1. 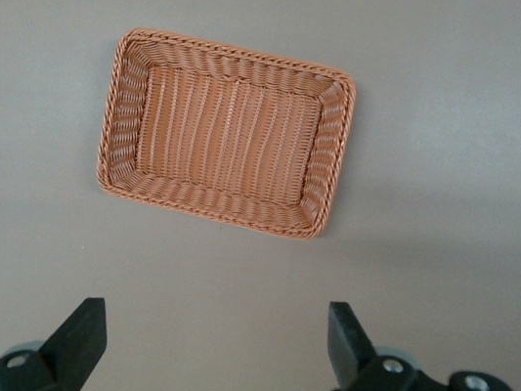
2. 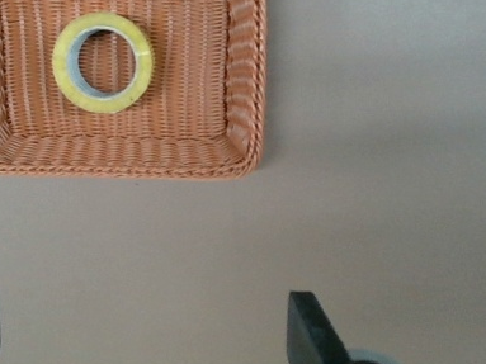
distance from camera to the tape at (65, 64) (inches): 22.1
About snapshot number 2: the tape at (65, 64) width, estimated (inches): 4.5
